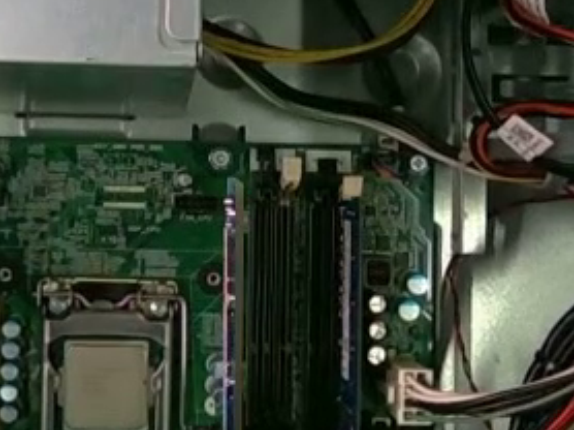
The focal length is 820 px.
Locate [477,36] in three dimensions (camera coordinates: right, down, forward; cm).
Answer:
(7.1, -6.8, 31.3)

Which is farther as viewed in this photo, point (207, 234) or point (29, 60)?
point (207, 234)

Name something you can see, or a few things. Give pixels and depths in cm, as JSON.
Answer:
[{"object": "ram", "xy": [345, 335], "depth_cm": 29.3}]

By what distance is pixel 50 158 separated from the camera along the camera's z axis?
0.288m

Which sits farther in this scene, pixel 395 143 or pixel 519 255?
pixel 519 255

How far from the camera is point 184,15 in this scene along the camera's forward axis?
6.03 inches

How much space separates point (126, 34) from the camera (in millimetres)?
152

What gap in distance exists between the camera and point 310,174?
29.6cm

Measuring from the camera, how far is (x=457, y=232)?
1.042ft

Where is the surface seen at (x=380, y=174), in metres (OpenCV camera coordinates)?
(0.034, -0.015, 0.305)

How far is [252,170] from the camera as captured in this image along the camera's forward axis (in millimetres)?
297

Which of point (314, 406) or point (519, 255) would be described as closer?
point (314, 406)

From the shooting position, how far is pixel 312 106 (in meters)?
0.298

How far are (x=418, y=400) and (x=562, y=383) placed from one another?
4.5cm

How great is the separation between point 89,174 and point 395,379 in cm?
12.7

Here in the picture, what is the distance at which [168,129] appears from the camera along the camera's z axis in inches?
11.85

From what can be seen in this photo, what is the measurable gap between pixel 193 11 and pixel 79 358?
17.0cm

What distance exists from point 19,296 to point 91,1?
0.165m
